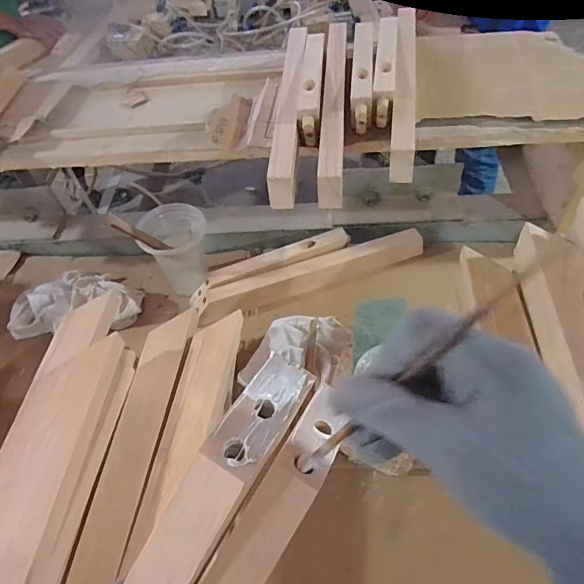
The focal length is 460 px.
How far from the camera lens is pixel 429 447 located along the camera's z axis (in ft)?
0.584

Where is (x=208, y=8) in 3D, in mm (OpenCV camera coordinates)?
(-291, -987, 1582)

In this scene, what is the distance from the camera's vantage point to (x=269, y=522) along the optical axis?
248 mm

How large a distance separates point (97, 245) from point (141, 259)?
0.423ft

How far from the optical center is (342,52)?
0.741 meters

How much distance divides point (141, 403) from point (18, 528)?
0.603ft

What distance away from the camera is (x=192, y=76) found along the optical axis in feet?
2.911

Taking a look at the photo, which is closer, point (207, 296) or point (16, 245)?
point (207, 296)

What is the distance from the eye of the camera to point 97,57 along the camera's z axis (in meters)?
1.388

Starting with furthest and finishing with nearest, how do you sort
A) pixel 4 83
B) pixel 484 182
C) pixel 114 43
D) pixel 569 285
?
pixel 484 182 > pixel 114 43 > pixel 4 83 > pixel 569 285

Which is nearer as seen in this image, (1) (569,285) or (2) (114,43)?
(1) (569,285)

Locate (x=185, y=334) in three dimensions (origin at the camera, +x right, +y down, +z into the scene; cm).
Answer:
(-14.6, 5.9, 62.6)

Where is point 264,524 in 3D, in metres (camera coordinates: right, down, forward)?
(-0.015, 0.127, 0.249)

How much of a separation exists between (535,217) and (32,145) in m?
0.930

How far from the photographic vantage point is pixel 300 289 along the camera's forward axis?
0.812 metres

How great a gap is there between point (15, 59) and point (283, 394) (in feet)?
5.731

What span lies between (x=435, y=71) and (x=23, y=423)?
0.793 metres

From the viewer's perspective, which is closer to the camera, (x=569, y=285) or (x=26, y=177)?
(x=569, y=285)

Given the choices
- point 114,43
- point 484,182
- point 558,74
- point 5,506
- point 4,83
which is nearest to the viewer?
point 5,506

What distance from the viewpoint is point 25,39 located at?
4.908ft

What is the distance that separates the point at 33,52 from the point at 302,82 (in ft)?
4.329

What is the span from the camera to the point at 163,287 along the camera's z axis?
898mm

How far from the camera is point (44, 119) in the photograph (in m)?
0.831
